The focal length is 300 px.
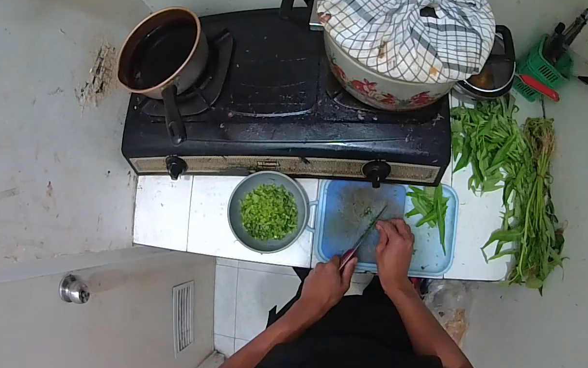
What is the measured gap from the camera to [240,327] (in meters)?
1.464

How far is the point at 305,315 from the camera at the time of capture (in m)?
0.468

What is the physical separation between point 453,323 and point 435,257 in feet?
1.907

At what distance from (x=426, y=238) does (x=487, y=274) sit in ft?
0.621

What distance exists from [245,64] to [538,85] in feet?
2.261

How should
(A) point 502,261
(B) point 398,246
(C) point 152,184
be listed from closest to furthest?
(B) point 398,246 → (A) point 502,261 → (C) point 152,184

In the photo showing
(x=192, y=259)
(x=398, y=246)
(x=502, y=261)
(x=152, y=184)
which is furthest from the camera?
(x=192, y=259)

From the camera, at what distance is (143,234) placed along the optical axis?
2.313 ft

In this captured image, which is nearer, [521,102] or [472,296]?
[521,102]

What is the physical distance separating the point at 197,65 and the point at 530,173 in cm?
77.4

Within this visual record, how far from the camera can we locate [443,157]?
0.519 metres

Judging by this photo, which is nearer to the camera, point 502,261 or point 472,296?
point 502,261

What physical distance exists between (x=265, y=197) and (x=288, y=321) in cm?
25.6

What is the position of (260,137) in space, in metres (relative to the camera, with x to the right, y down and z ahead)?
(-0.064, -0.089, 0.561)

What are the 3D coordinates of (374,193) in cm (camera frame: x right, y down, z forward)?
(16.9, 1.9, 61.6)

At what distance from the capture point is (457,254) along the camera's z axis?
593mm

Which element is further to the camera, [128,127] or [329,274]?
[128,127]

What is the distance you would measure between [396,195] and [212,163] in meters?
0.393

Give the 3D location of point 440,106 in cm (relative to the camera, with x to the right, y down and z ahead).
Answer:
(28.0, -15.9, 52.3)

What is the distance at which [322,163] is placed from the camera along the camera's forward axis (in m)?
0.577

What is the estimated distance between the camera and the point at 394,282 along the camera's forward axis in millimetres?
494

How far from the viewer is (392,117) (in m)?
0.528

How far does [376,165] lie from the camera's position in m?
0.552
